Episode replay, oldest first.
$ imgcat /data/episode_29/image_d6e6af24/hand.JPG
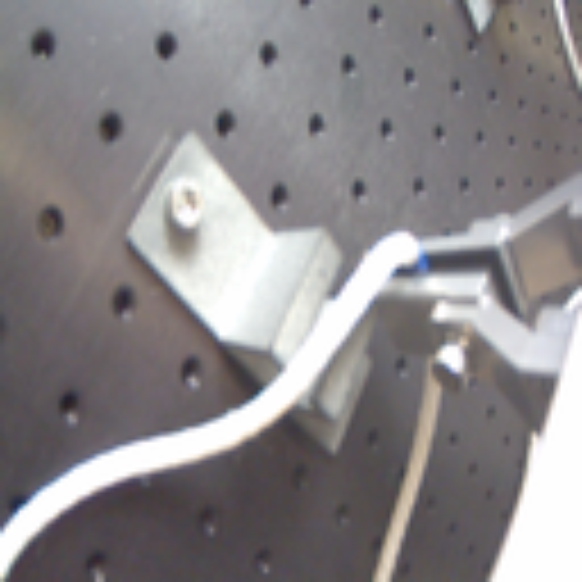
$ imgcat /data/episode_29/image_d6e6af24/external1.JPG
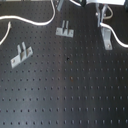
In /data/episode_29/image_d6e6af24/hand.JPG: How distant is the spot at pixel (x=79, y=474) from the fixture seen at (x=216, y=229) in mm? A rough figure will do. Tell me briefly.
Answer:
Best guess: 62 millimeters.
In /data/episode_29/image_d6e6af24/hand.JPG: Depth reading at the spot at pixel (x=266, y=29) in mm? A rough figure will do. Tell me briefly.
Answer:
Its depth is about 144 millimeters.
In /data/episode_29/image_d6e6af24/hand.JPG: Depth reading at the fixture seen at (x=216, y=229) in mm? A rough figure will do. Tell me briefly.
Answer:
132 millimeters.
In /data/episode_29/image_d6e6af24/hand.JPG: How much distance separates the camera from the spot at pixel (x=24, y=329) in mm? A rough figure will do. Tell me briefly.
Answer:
Maybe 104 millimeters.
